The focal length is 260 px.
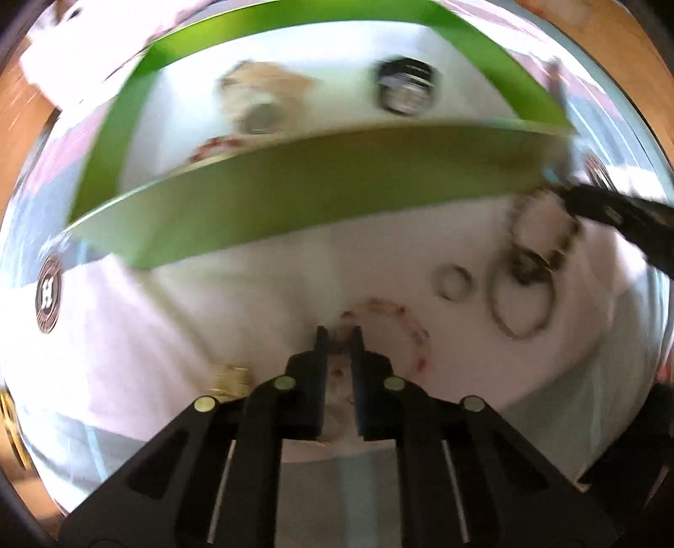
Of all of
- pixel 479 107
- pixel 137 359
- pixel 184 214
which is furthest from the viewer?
pixel 479 107

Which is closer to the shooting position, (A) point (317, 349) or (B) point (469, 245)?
(A) point (317, 349)

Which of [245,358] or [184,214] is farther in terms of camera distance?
[245,358]

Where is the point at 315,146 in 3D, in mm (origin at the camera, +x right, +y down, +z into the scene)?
(-7, -41, 80)

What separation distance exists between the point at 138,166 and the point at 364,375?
0.191 m

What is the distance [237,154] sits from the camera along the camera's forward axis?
0.074m

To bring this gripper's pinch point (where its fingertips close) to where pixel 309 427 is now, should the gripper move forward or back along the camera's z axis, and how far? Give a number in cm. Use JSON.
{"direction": "back", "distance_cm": 6.5}

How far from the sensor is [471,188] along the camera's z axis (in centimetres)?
13.3

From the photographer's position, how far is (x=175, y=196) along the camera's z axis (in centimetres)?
8.2

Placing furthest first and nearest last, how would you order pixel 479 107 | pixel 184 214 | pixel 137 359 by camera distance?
pixel 479 107, pixel 137 359, pixel 184 214

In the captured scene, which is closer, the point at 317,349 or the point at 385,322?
the point at 317,349

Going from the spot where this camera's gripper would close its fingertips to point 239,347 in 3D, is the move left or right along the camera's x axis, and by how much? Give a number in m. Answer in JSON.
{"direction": "left", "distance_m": 0.051}

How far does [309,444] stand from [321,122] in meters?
0.202

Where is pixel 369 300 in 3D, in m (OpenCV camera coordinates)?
(0.017, 0.016, 0.132)

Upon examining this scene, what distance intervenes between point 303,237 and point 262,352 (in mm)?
65

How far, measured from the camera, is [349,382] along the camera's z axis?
0.397 ft

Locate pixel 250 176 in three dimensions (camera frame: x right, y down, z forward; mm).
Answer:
(-31, -33, 87)

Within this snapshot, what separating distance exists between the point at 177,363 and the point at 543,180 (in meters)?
0.293

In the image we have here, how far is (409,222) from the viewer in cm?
14.3

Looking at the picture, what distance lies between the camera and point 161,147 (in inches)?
6.42

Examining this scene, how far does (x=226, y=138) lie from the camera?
16.1 cm

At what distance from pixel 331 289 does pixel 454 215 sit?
0.286 feet

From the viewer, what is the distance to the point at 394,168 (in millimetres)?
102

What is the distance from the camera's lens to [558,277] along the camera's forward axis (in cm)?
13.5

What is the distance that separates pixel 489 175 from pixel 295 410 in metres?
0.146

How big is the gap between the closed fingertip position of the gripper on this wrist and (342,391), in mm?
29

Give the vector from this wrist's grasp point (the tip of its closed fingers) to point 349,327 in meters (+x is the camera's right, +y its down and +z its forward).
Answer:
(0.007, -0.005, -0.003)
